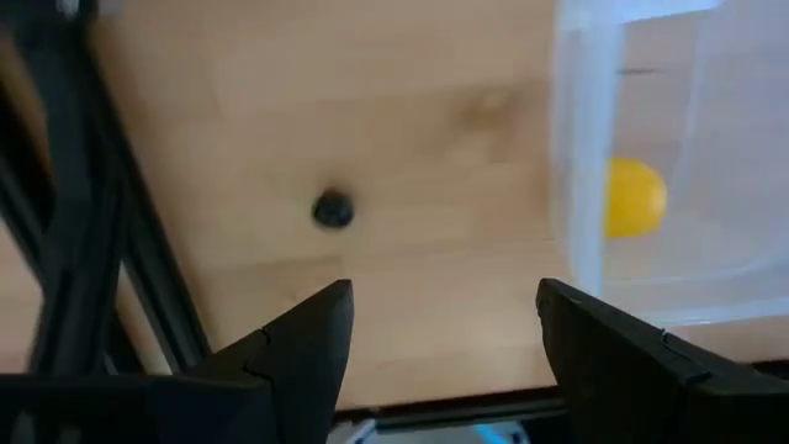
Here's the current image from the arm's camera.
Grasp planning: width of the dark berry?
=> 2.5cm
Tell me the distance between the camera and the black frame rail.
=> 21.1cm
